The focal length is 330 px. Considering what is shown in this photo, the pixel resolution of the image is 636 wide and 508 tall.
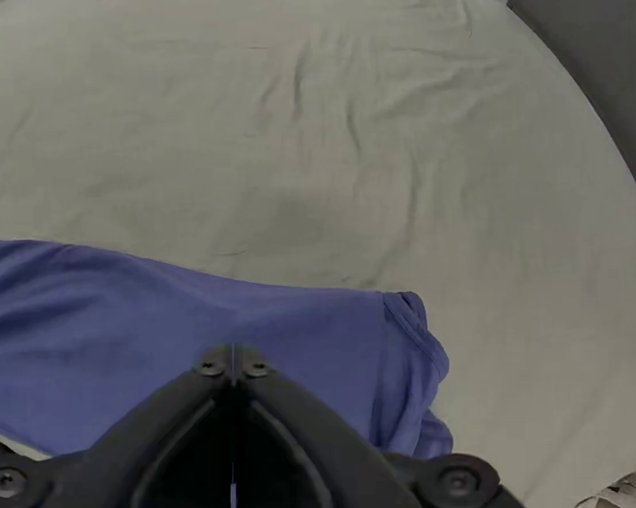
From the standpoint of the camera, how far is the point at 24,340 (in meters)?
0.182

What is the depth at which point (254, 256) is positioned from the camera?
281 millimetres

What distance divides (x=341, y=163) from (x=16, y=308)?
1.150 feet

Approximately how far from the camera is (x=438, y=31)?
585 millimetres

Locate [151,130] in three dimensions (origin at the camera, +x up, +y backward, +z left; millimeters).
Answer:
(141, -321, 187)

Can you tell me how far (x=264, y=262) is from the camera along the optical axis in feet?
0.922

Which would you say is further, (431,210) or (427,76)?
(427,76)

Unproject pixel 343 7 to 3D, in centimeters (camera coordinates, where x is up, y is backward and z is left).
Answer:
(50.1, -55.8, -8.4)

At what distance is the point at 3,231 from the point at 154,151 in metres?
0.192

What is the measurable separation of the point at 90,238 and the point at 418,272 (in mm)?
310

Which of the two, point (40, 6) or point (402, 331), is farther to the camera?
point (40, 6)

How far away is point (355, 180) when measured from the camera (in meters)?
0.341

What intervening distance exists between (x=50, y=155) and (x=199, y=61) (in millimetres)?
251

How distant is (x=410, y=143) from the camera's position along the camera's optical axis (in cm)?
38.6

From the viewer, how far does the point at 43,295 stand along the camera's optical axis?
203 millimetres

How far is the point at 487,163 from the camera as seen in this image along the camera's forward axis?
0.401 meters

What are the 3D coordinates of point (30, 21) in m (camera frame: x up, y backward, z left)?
(0.544, -0.412, 0.647)

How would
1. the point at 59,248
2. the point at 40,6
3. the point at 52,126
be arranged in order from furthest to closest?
the point at 40,6 > the point at 52,126 > the point at 59,248

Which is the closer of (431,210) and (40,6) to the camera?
(431,210)

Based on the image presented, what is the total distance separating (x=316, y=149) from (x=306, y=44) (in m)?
0.243

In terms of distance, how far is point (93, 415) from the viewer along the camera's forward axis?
147 mm

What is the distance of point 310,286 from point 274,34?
42.9 cm

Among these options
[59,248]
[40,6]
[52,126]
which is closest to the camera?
[59,248]
